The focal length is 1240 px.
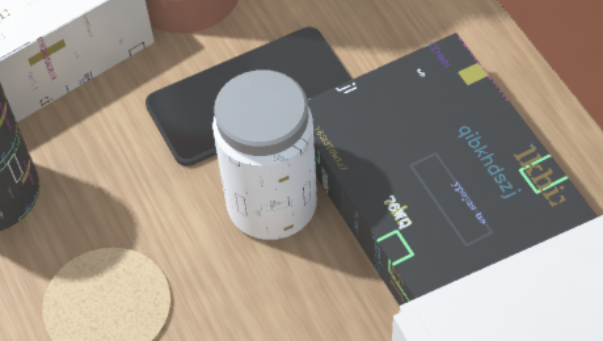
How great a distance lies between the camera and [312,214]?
867 millimetres

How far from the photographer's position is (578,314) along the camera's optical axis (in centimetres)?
58.5

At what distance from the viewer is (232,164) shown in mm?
791

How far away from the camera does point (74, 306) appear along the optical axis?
84.0cm

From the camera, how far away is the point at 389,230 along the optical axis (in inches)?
32.17

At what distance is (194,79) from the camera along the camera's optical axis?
93.3 centimetres

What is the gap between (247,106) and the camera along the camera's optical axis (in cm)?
78.0

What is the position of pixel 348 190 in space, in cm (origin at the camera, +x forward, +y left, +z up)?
(83.5, -3.1, -1.4)

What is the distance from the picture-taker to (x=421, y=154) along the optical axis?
33.40 inches

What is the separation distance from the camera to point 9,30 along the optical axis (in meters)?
0.884
